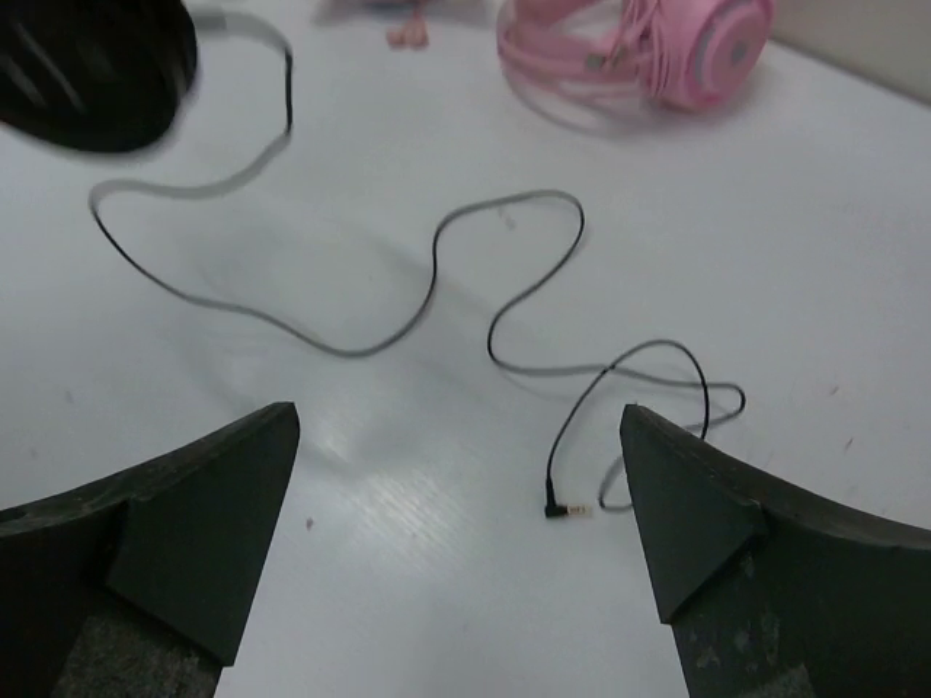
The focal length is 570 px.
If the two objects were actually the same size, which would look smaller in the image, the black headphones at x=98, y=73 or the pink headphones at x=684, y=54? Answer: the pink headphones
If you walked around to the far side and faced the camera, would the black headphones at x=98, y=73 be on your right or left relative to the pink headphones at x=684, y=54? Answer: right
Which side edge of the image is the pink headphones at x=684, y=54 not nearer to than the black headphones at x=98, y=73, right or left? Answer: left
